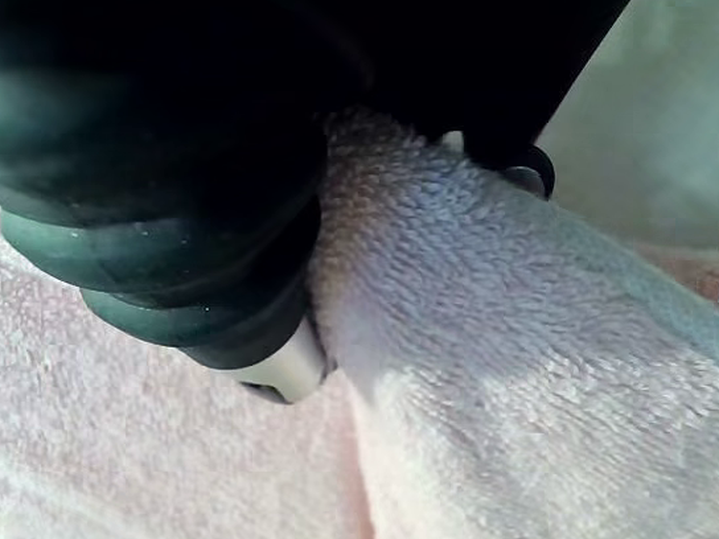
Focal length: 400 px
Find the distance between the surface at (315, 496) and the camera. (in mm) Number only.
109
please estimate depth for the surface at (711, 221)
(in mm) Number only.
144
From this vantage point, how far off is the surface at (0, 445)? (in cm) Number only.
10.5
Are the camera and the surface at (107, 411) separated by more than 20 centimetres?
nope
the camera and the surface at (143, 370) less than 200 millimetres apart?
yep
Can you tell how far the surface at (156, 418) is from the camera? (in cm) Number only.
10.6
